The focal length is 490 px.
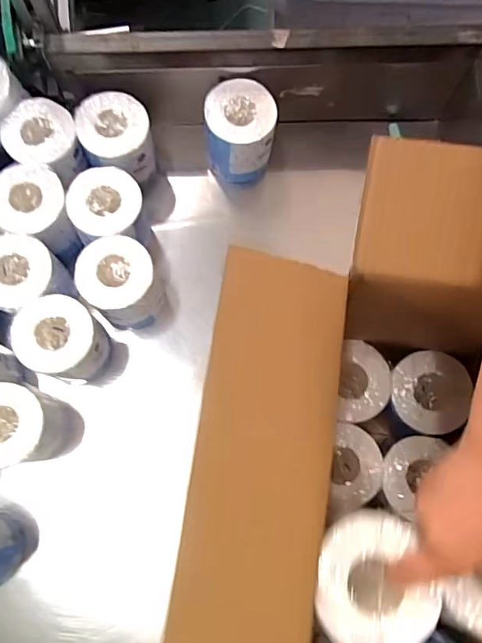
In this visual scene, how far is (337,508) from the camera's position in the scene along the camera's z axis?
0.541 metres

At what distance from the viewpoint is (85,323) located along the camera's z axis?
601 mm

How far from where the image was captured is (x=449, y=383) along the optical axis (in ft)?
1.867

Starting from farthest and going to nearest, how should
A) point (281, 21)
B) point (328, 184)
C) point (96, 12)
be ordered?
point (96, 12), point (281, 21), point (328, 184)

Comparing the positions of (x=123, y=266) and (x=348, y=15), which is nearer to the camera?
(x=123, y=266)

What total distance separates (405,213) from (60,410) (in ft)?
1.635

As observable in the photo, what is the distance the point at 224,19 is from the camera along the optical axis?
2.001m

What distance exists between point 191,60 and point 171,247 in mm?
249

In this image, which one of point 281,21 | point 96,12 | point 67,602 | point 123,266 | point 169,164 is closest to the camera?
point 123,266

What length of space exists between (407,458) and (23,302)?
0.498 metres

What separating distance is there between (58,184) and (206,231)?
220 mm

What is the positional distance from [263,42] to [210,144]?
0.143 meters

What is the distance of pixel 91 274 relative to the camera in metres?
0.619

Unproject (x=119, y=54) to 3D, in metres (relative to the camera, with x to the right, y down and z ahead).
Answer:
(-0.159, -0.348, 0.652)

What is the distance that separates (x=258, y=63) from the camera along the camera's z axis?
0.677 metres

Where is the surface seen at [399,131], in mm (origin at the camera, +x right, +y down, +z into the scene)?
(255, -306, 809)

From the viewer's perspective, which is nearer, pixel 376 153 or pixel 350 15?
pixel 376 153

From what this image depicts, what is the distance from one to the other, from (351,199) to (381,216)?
0.478m

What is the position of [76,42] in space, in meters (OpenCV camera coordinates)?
(-0.213, -0.360, 0.645)

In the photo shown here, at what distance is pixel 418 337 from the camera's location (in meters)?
0.572

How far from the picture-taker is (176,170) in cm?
85.6

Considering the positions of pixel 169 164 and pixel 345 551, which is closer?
pixel 345 551

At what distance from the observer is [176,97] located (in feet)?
2.405
